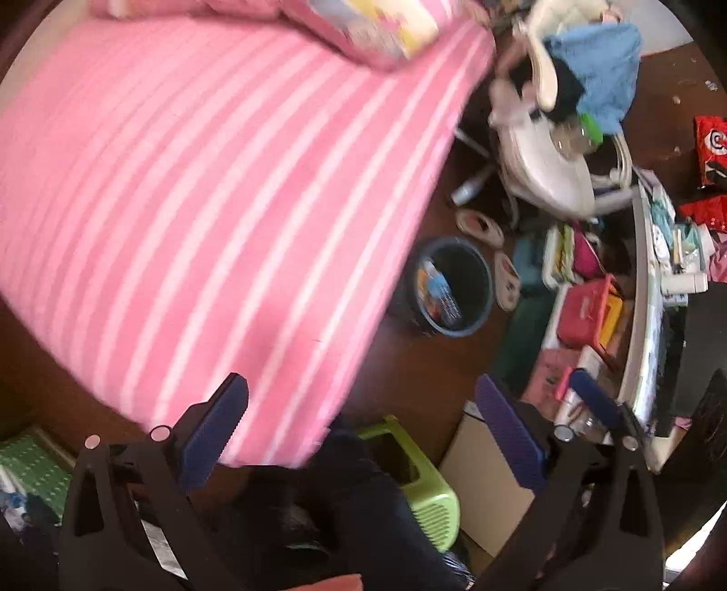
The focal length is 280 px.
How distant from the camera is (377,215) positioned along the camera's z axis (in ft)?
1.51

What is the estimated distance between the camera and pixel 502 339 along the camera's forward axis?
1173mm

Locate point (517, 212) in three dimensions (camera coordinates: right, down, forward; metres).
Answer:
(0.716, -0.386, 1.102)

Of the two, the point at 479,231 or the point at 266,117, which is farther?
the point at 479,231

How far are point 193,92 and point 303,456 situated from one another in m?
0.70

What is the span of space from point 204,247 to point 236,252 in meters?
0.05

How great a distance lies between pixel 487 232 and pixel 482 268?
1.284ft

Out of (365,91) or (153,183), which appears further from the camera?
(365,91)

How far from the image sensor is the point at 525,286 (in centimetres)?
111.4

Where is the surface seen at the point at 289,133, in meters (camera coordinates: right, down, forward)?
(-0.124, -0.280, 0.413)

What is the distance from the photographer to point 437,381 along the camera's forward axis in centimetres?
105.3

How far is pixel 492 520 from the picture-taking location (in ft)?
2.11

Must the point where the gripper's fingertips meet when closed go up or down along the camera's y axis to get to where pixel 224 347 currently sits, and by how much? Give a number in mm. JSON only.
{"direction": "down", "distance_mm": 37}

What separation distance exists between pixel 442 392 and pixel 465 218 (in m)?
0.73

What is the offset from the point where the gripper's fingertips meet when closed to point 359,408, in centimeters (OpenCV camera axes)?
(-0.7, 36.3, 81.1)

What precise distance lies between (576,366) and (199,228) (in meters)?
1.00

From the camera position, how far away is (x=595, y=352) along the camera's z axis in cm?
66.3

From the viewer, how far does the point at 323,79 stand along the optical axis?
44.0 centimetres

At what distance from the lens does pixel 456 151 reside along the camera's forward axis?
114.4 centimetres

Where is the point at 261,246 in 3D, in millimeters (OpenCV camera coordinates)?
(-148, -73, 389)

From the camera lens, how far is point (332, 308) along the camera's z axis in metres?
0.43

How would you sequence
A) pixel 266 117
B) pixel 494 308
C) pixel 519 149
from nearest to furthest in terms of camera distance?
pixel 266 117
pixel 519 149
pixel 494 308

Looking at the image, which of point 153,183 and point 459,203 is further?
point 459,203

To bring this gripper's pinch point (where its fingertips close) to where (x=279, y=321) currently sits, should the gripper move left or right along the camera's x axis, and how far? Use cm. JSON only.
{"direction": "left", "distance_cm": 11.9}

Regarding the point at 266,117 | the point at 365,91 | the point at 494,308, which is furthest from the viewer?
the point at 494,308

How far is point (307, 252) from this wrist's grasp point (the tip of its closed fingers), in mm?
310

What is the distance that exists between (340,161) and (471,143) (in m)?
0.87
